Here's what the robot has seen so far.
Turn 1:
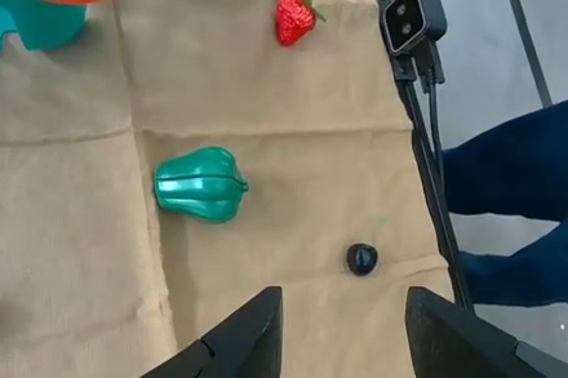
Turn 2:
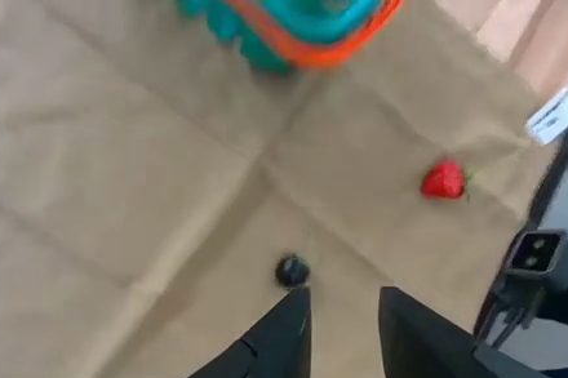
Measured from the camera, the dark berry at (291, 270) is 0.296 m away.
